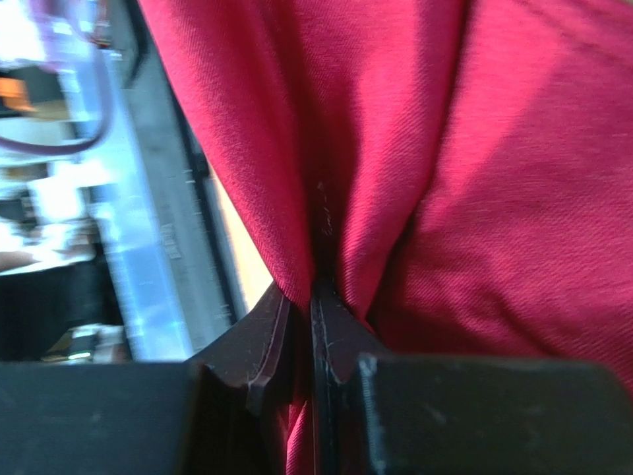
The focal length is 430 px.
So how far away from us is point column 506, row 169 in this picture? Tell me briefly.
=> In camera coordinates, point column 506, row 169 has a depth of 8 centimeters.
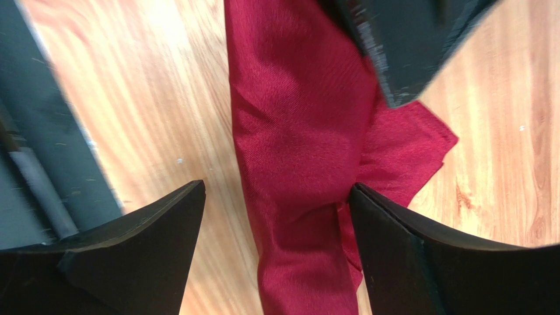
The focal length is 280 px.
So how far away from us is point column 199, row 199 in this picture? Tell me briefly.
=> In camera coordinates, point column 199, row 199 has a depth of 14 centimeters.
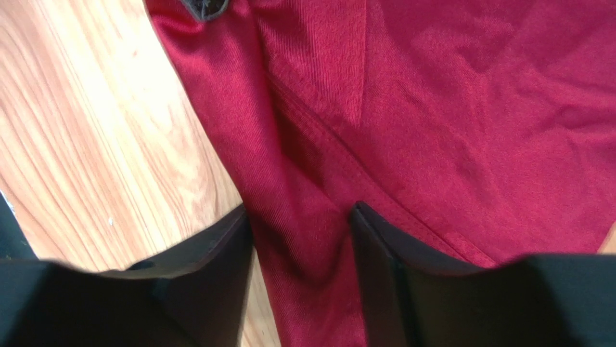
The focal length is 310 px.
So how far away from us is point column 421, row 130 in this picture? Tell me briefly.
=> In camera coordinates, point column 421, row 130 has a depth of 15 centimeters.
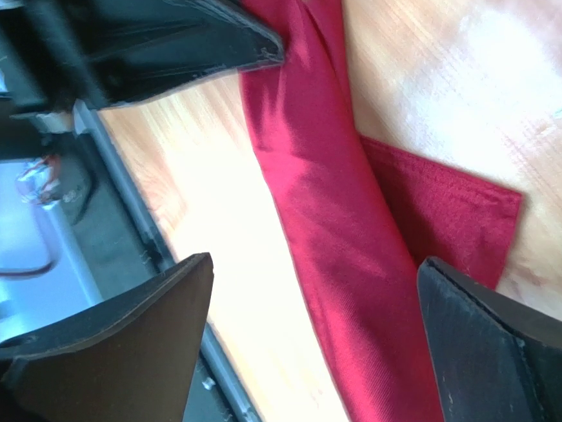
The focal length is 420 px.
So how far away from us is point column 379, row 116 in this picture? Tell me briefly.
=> In camera coordinates, point column 379, row 116 has a depth of 18 centimeters.
